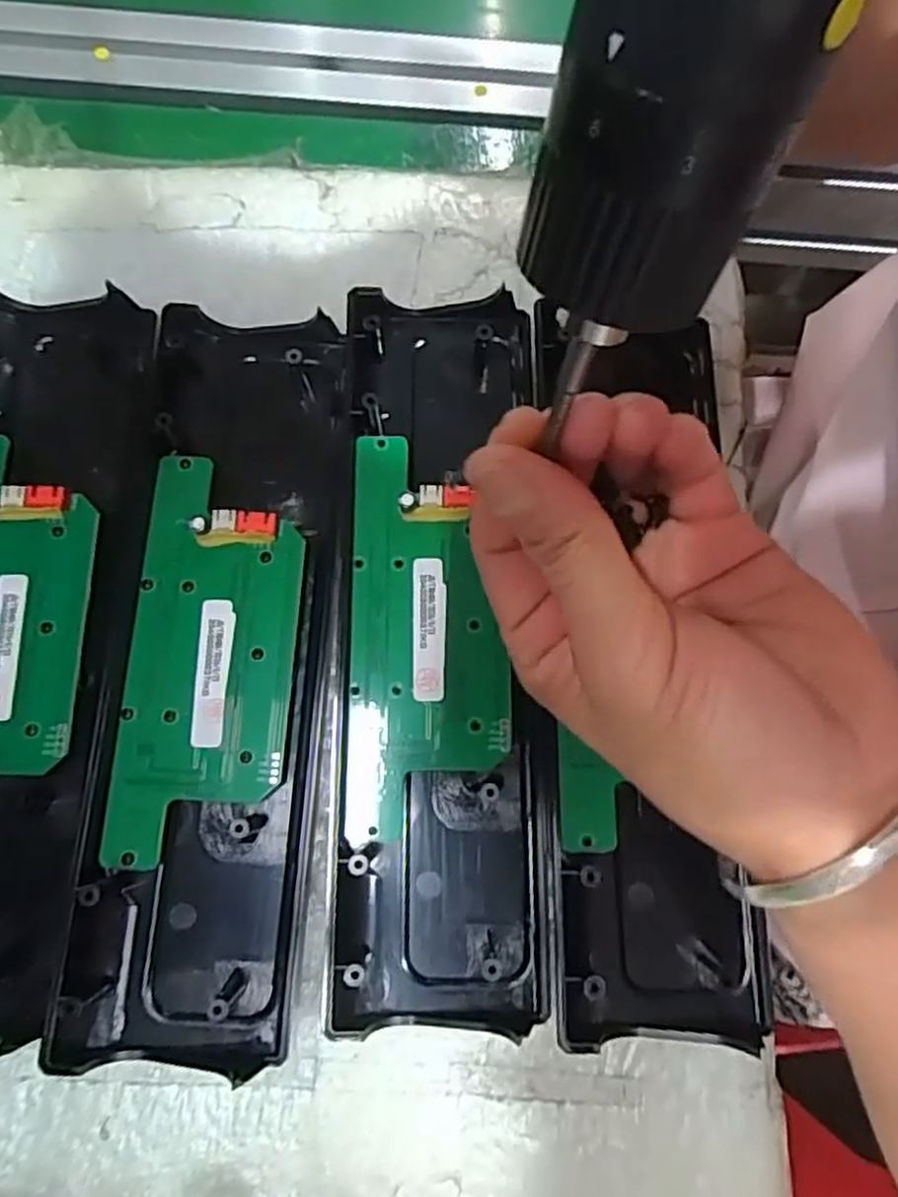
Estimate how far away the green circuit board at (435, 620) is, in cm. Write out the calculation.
Opposite edges: (399, 436), (386, 846)
Actual span ≈ 14.1 cm
Span in the image = √((399 - 386)² + (846 - 436)²) = 410 px
Focal length ≈ 710 px
Distance = focal length × actual span / span in the image = 710 × 14.1 / 410 = 24.4 cm
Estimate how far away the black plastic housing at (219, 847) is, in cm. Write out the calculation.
Opposite edges: (247, 327), (162, 1061)
Actual span ≈ 25.2 cm
Span in the image = √((247 - 162)² + (1061 - 327)²) = 739 px
Distance = focal length × actual span / span in the image = 710 × 25.2 / 739 = 24.2 cm
